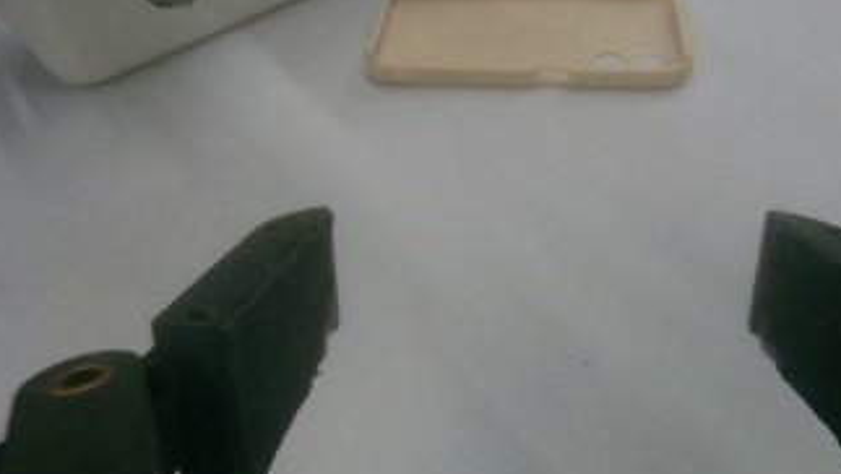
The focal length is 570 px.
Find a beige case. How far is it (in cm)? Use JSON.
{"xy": [592, 35], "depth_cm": 30.3}
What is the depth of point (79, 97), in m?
0.293
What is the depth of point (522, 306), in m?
0.211
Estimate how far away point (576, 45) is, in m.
0.298
